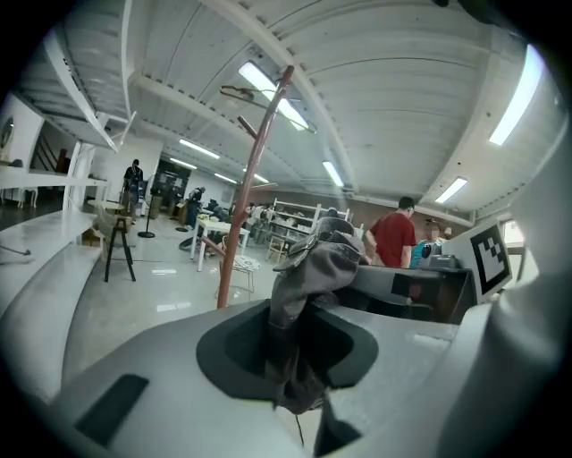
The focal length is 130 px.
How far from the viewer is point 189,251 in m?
2.297

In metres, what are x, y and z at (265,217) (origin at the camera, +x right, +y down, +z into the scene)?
(-0.688, -0.416, 4.628)

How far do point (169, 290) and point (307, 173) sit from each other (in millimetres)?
4335

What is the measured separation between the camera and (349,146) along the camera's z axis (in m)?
2.169

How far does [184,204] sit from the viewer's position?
12.725 feet

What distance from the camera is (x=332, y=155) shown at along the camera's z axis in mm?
2654

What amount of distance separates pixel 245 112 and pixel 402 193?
433.8 cm

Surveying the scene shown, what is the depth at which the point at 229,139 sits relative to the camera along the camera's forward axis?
9.768 feet

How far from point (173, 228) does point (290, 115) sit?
4.081 metres

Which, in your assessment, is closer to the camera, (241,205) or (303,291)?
(303,291)

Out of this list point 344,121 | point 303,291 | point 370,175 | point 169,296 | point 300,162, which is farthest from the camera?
point 300,162

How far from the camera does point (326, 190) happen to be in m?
4.213

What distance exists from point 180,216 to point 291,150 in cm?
434.0

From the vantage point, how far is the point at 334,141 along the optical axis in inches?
79.15

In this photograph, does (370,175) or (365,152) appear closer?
(365,152)

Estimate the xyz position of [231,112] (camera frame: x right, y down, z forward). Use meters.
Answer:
(-1.029, -2.217, 1.958)

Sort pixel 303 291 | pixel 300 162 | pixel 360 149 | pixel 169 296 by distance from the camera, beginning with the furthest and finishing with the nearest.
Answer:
1. pixel 300 162
2. pixel 360 149
3. pixel 169 296
4. pixel 303 291

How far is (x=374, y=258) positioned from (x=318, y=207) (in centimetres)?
318.3

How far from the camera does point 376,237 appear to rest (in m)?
1.447

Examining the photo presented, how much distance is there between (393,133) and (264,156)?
2984 millimetres

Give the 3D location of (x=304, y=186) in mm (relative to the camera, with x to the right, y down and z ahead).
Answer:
(639, -1489, 4482)

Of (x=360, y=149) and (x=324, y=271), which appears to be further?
(x=360, y=149)

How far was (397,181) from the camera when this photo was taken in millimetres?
2610
